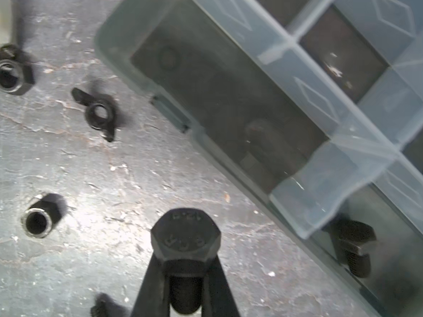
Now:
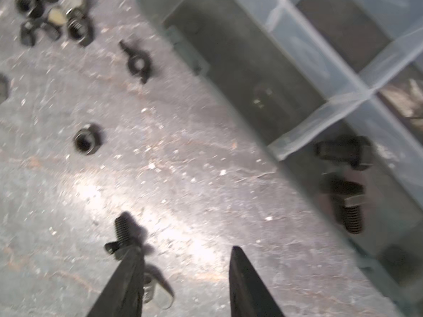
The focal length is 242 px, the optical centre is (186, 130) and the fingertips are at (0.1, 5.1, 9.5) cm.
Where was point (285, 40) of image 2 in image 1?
[286, 78]
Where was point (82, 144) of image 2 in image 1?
[35, 222]
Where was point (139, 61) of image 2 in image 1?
[101, 110]
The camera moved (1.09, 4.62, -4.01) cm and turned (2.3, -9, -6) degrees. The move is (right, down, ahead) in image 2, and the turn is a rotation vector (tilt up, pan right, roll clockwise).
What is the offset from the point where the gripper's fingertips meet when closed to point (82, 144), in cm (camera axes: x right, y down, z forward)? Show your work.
Same point in image 1: (35, 222)
Lens distortion: small
With the camera's turn undone = (35, 222) rotated by (-2.3, 9, 6) degrees = (73, 212)
Disparity in y = 212 - 144 = 68 px
Pixels from centre = 212 - 130 = 82 px
Depth = (focal length · move down - pixels from centre · move ahead) / disparity = (242 · 4.62 - 82 · (-4.01)) / 68 = (1118.04 - (-328.82)) / 68 = 1446.86 / 68 = 21.3 cm
Right of the camera = (x - centre x) · depth / focal length = (82 - 186) · 21.3 / 242 = -9.2 cm
Down from the camera = (y - centre y) · depth / focal length = (144 - 130) · 21.3 / 242 = 1.2 cm
From the fingertips = (right, down, depth) - fingertips = (-9.2, 1.2, 21.3) - (0.1, 5.1, 9.5) = (-9.3, -3.9, 11.8) cm
If I closed now, would that point be between the fingertips? no
